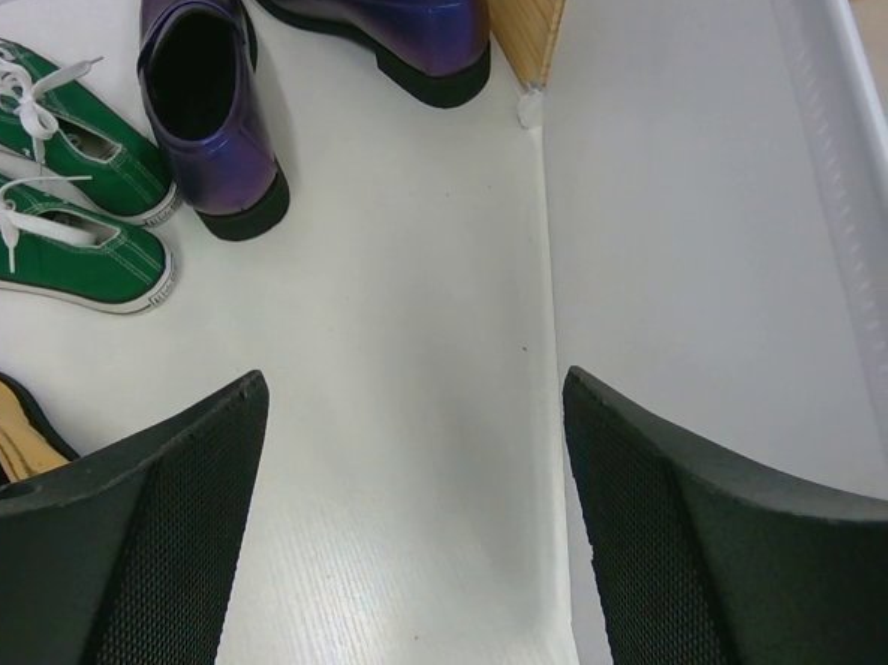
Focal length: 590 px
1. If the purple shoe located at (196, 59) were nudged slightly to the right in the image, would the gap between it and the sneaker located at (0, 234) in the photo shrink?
no
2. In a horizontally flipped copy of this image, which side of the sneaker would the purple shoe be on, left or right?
left
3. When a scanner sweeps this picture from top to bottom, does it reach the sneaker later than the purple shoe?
yes
